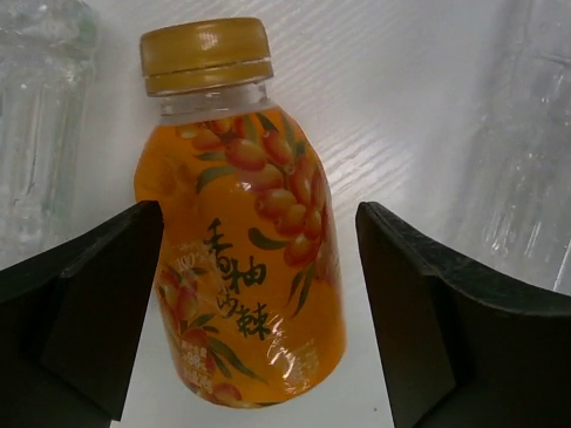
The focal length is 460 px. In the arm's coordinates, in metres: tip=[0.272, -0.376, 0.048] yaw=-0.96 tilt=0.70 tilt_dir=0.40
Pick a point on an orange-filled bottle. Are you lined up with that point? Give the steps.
Orange-filled bottle: pixel (243, 260)
Going straight down, the gripper lands at: (257, 210)
Offset right in the image ≈ -0.007 m
Offset up in the image ≈ -0.007 m
Image right, in the arm's axes = (cos(yaw), sin(yaw)) = (cos(-0.96), sin(-0.96)) = (0.574, -0.819)
Image up, in the arm's axes = (-sin(yaw), cos(yaw)) = (0.819, 0.574)
Move = offset right × image right + offset up × image up = -0.007 × (0.574, -0.819) + (-0.007) × (0.819, 0.574) = (-0.010, 0.002) m
Target = tip + move = (0.272, -0.376) + (-0.010, 0.002) = (0.262, -0.374) m
Length of the move = √((-0.010)² + 0.002²) = 0.010 m
Lined up (within 0.02 m)? 0.010 < 0.02, so yes
